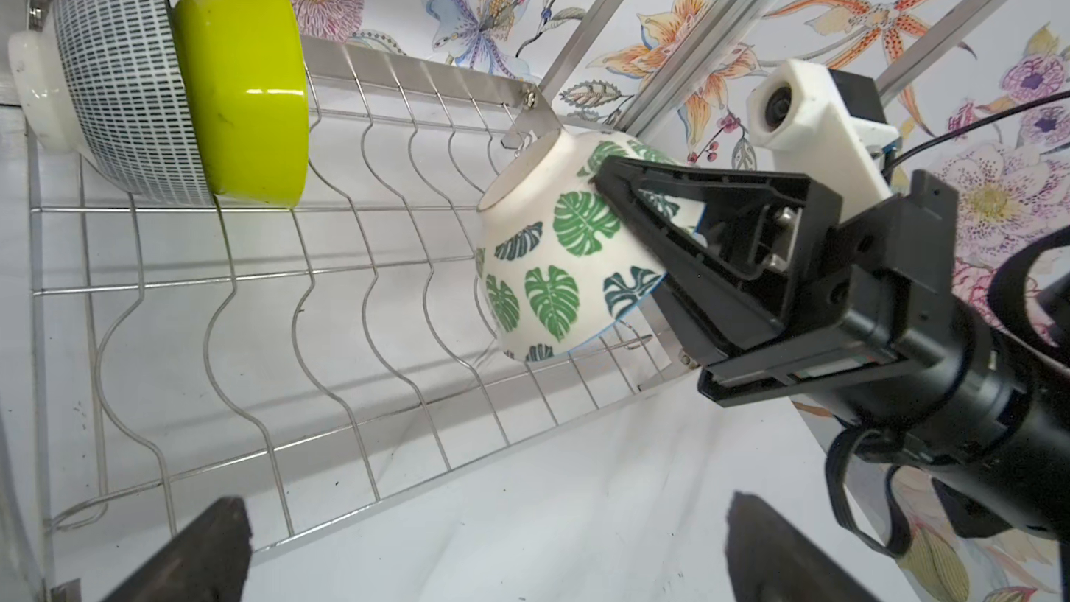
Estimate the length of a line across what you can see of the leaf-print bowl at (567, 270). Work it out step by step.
Real size ≈ 8.5 cm
Edges: (569, 349), (576, 135)
Apparent size = √((576 - 569)² + (349 - 135)²) = 214 px
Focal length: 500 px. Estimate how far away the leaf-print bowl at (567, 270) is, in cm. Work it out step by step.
Distance = focal length × real size / apparent size = 500 × 8.5 / 214 = 19.9 cm
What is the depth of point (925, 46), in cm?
26.0
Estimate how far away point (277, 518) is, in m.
0.233
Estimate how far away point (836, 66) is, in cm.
54.7
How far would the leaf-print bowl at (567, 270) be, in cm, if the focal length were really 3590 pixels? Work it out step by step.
Distance = focal length × real size / apparent size = 3590 × 8.5 / 214 = 142.6 cm
